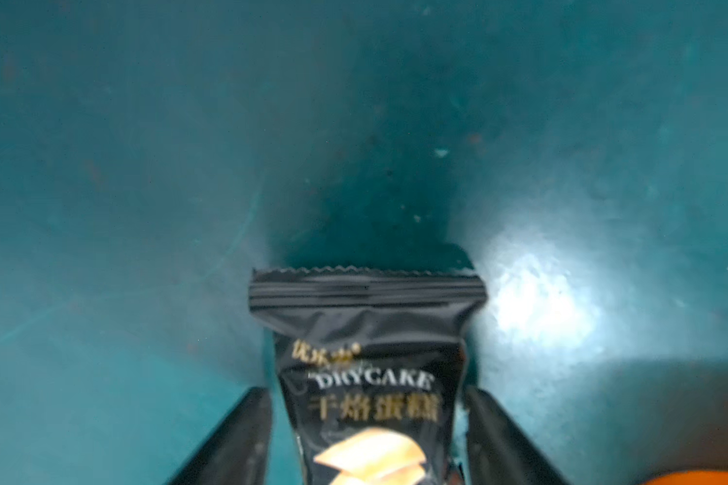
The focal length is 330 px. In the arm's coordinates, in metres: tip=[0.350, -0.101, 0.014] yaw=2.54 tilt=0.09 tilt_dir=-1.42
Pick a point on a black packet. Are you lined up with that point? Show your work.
Black packet: pixel (369, 335)
Going straight down, the gripper lands at: (369, 410)
Gap right in the picture ~ 0.001 m
Gap up in the picture ~ 0.035 m
Picture right, in the arm's axes = (cos(yaw), sin(yaw)) = (cos(2.54), sin(2.54)) = (-0.824, 0.566)
Picture up, in the arm's axes = (-sin(yaw), cos(yaw)) = (-0.566, -0.824)
Move = gap right * picture right + gap up * picture up = 0.001 * (-0.824, 0.566) + 0.035 * (-0.566, -0.824) = (-0.021, -0.028) m
New position = tip + move = (0.350, -0.101) + (-0.021, -0.028) = (0.329, -0.129) m
Distance to move = sqrt((-0.021)**2 + (-0.028)**2) = 0.035 m
Lined up (within 0.02 m)? 0.035 >= 0.02, so no
